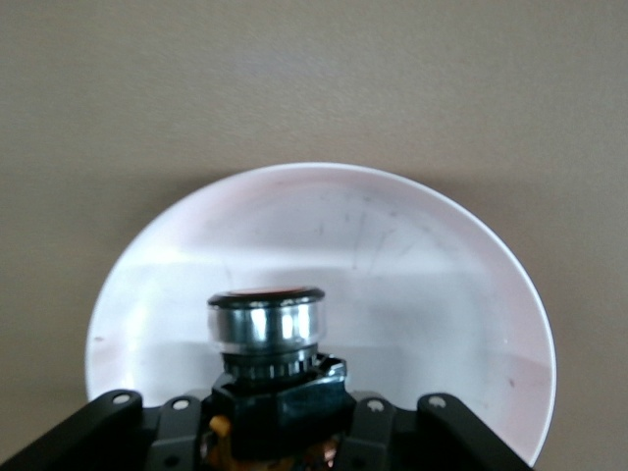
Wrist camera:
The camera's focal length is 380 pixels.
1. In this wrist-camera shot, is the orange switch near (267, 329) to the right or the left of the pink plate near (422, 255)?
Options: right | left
left
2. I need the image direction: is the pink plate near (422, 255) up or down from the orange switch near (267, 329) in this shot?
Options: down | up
up
